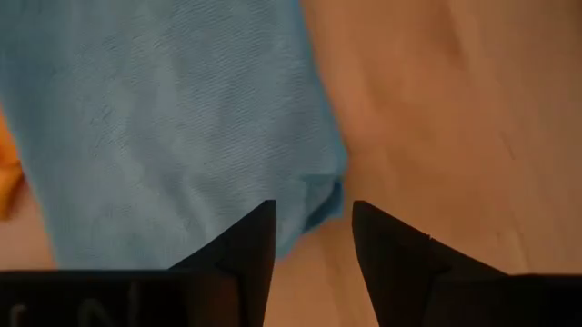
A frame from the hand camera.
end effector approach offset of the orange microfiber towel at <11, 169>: 3.4 inches
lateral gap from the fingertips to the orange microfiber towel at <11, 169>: left by 7.9 inches
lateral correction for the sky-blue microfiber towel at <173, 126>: left by 3.3 inches
